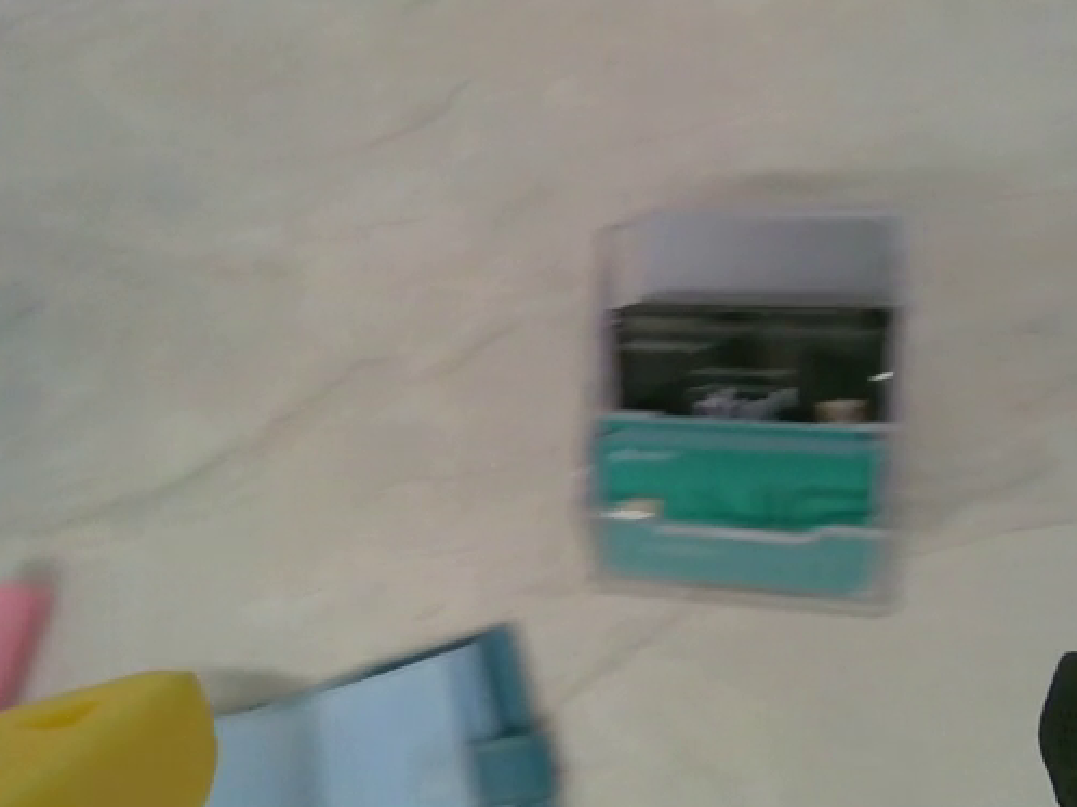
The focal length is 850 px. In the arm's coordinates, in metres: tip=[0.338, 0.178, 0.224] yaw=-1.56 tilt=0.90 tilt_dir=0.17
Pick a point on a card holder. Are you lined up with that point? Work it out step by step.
Card holder: at (373, 782)
Spot straight below the gripper: (757, 751)
Error right in the picture ≈ -0.132 m
Error up in the picture ≈ -0.009 m
Picture right, in the arm's axes = (cos(yaw), sin(yaw)) = (cos(-1.56), sin(-1.56)) = (0.011, -1.000)
Picture up, in the arm's axes = (-sin(yaw), cos(yaw)) = (1.000, 0.011)
Move = error right × picture right + error up × picture up = -0.132 × (0.011, -1.000) + (-0.009) × (1.000, 0.011) = (-0.010, 0.132) m
New position = tip + move = (0.338, 0.178) + (-0.010, 0.132) = (0.328, 0.310) m
Distance to move = √((-0.010)² + 0.132²) = 0.132 m
Lined up (within 0.02 m)? 0.132 ≥ 0.02, so no
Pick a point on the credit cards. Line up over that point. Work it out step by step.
Credit cards: at (742, 414)
Spot straight below the gripper: (757, 751)
Error right in the picture ≈ 0.005 m
Error up in the picture ≈ 0.101 m
Picture right, in the arm's axes = (cos(yaw), sin(yaw)) = (cos(-1.56), sin(-1.56)) = (0.011, -1.000)
Picture up, in the arm's axes = (-sin(yaw), cos(yaw)) = (1.000, 0.011)
Move = error right × picture right + error up × picture up = 0.005 × (0.011, -1.000) + 0.101 × (1.000, 0.011) = (0.101, -0.004) m
New position = tip + move = (0.338, 0.178) + (0.101, -0.004) = (0.439, 0.174) m
Distance to move = √(0.101² + (-0.004)²) = 0.101 m
Lined up to begin with (within 0.02 m)? 0.101 ≥ 0.02, so no
